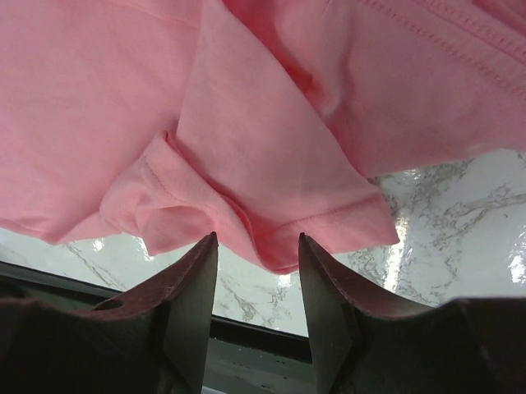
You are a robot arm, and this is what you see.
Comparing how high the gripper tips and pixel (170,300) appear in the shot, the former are higher.
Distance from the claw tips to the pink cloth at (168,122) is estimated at 7.5 centimetres.
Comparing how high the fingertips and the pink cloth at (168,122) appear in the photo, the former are lower.
